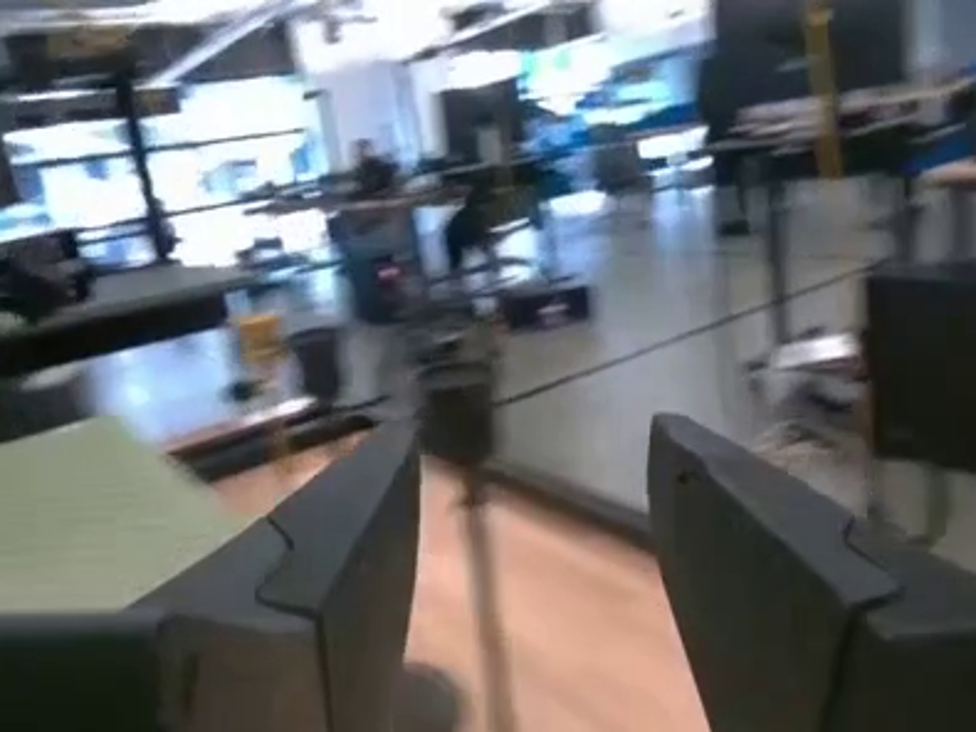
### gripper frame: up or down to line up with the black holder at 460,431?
Move down.

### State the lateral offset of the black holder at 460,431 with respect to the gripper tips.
Roughly 12mm left for the black holder at 460,431.

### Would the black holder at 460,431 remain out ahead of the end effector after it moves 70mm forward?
Yep

